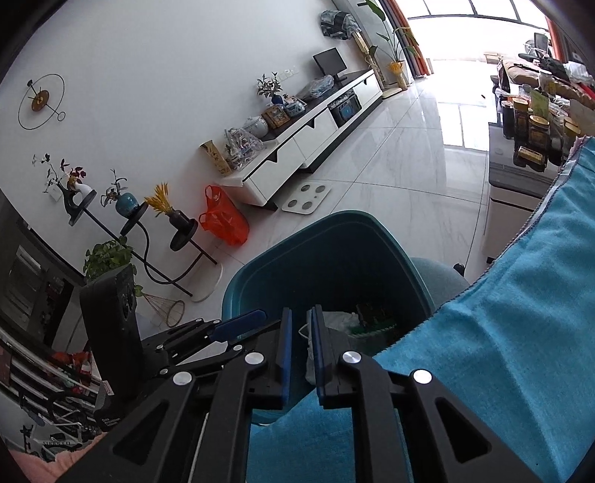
How much distance lies between the point at (104, 217) and the point at (303, 143), point to point in metres? Use a full sentence.
=> Measured point to point, the point at (104, 217) and the point at (303, 143) are 1.50 m apart.
How much distance lies between the point at (134, 400) and the point at (323, 184), point to point in metres? Use a full sentence.
=> Measured point to point, the point at (134, 400) and the point at (323, 184) are 1.60 m apart.
How much distance lies between the point at (144, 330) and the point at (115, 168), point to point in metres? Use a full sentence.
=> Measured point to point, the point at (144, 330) and the point at (115, 168) are 1.24 m apart.
How far is the point at (144, 330) from where the picture was taken in metres? Use a full sentence.
=> The z-distance from the camera to the point at (144, 330) is 1.45 m.
Would you say the point at (134, 400) lies more than 0.2 m from where the camera is?
=> No.
What distance is the point at (303, 143) from the camera at in metres? Use a full sentence.
=> The distance from the camera to the point at (303, 143) is 1.64 m.
